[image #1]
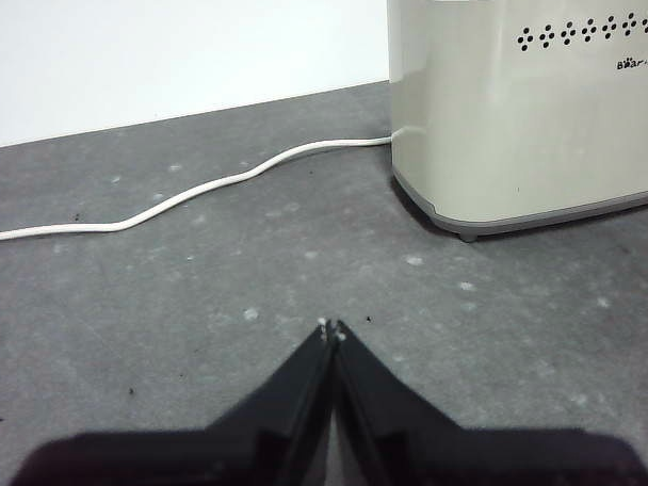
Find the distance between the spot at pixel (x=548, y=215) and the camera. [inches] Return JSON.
{"estimate_in": 14}
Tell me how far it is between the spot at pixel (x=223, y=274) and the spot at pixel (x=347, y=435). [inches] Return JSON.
{"estimate_in": 11}
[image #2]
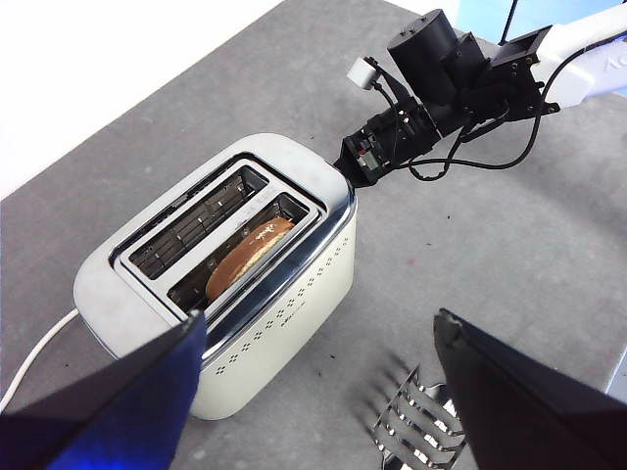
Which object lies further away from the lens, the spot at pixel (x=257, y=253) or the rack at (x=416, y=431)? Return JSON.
{"estimate": "rack at (x=416, y=431)"}
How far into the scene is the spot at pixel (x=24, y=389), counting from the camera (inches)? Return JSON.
{"estimate_in": 20}
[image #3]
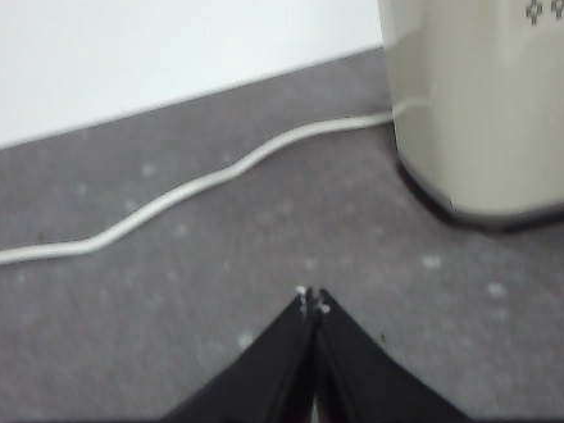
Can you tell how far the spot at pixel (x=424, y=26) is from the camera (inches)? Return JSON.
{"estimate_in": 13}
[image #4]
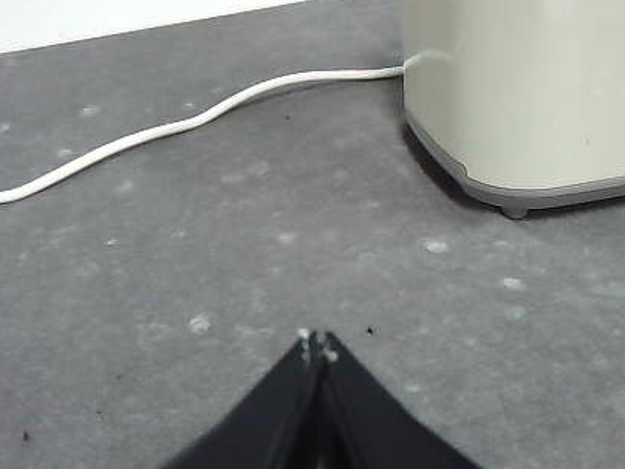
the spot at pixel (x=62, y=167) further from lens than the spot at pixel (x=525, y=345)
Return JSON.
{"estimate": true}
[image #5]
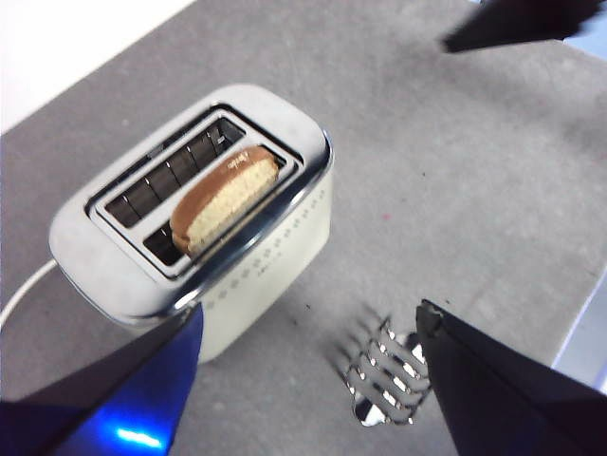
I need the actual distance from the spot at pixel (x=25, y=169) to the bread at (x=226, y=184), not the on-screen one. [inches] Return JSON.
{"estimate_in": 18}
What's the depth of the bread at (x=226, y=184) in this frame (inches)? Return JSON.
{"estimate_in": 13}
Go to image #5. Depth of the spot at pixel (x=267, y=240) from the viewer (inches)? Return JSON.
{"estimate_in": 15}
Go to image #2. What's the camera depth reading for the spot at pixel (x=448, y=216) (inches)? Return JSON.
{"estimate_in": 24}
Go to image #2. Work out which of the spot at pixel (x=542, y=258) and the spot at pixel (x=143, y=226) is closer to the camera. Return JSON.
{"estimate": "spot at pixel (x=143, y=226)"}
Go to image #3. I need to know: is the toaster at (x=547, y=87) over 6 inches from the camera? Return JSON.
{"estimate": true}
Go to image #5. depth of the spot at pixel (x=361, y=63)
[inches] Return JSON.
{"estimate_in": 28}
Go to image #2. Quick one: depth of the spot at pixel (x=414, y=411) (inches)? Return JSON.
{"estimate_in": 19}
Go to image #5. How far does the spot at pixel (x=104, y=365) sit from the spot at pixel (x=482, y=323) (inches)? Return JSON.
{"estimate_in": 20}
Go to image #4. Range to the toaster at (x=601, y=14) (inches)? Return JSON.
{"estimate_in": 12}
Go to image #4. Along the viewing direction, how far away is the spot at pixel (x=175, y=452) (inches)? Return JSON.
{"estimate_in": 11}
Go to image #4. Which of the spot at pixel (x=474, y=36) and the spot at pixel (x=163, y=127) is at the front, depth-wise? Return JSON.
{"estimate": "spot at pixel (x=474, y=36)"}
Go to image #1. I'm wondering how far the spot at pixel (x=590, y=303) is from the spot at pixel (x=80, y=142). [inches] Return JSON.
{"estimate_in": 25}
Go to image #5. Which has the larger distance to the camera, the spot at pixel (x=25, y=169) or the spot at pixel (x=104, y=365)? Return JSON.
{"estimate": "spot at pixel (x=25, y=169)"}
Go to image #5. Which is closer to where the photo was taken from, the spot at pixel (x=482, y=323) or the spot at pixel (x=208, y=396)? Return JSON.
{"estimate": "spot at pixel (x=208, y=396)"}
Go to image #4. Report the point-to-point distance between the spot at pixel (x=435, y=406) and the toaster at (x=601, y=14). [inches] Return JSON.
{"estimate_in": 7}
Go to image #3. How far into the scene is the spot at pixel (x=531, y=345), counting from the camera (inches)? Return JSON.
{"estimate_in": 12}
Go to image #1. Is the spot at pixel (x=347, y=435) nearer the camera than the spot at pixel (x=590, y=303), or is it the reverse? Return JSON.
{"estimate": "spot at pixel (x=347, y=435)"}
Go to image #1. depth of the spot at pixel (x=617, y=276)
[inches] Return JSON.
{"estimate_in": 13}
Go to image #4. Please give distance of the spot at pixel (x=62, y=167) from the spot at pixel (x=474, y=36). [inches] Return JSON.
{"estimate_in": 11}
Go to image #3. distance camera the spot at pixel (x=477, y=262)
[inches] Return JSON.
{"estimate_in": 14}
